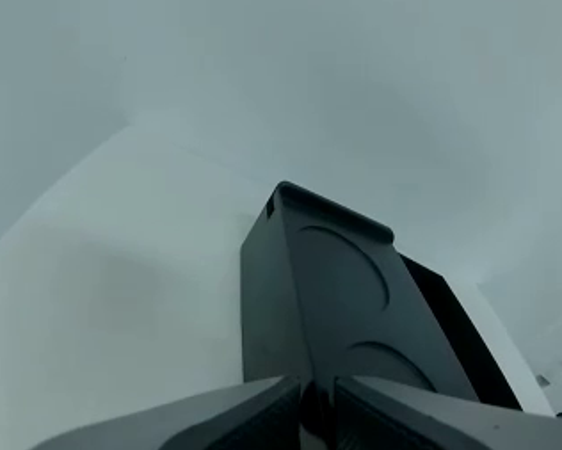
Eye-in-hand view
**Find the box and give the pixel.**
(353,289)

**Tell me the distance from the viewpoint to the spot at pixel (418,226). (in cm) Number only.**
42.5

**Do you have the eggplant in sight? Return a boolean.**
false

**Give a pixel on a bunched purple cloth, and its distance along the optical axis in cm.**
bunched purple cloth not visible

